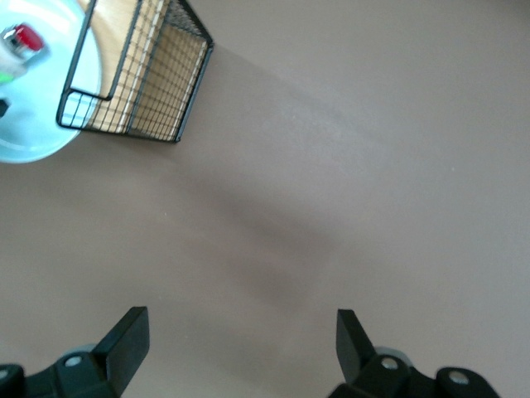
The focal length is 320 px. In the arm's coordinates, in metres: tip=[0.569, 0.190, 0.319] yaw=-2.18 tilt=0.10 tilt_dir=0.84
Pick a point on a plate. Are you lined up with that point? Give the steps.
Plate: pixel (31, 136)
Spot straight below the gripper: (278, 217)
Gap right in the image ≈ -0.248 m
Gap up in the image ≈ 0.111 m
Image right, in the arm's axes = (cos(yaw), sin(yaw)) = (cos(-2.18), sin(-2.18)) = (-0.572, -0.820)
Image up, in the arm's axes = (-sin(yaw), cos(yaw)) = (0.820, -0.572)
Move = gap right · image right + gap up · image up = -0.248 · (-0.572, -0.820) + 0.111 · (0.820, -0.572) = (0.233, 0.140) m
Target = tip + move = (0.569, 0.190) + (0.233, 0.140) = (0.802, 0.330) m
Distance to move = √(0.233² + 0.140²) = 0.272 m
Lined up (within 0.02 m)? 0.272 ≥ 0.02, so no
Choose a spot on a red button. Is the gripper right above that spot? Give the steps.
Red button: pixel (25, 32)
Spot straight below the gripper: (278, 217)
Gap right in the image ≈ -0.240 m
Gap up in the image ≈ 0.211 m
Image right, in the arm's axes = (cos(yaw), sin(yaw)) = (cos(-2.18), sin(-2.18)) = (-0.572, -0.820)
Image up, in the arm's axes = (-sin(yaw), cos(yaw)) = (0.820, -0.572)
Move = gap right · image right + gap up · image up = -0.240 · (-0.572, -0.820) + 0.211 · (0.820, -0.572) = (0.310, 0.076) m
Target = tip + move = (0.569, 0.190) + (0.310, 0.076) = (0.879, 0.266) m
Distance to move = √(0.310² + 0.076²) = 0.319 m
Lined up (within 0.02 m)? 0.319 ≥ 0.02, so no
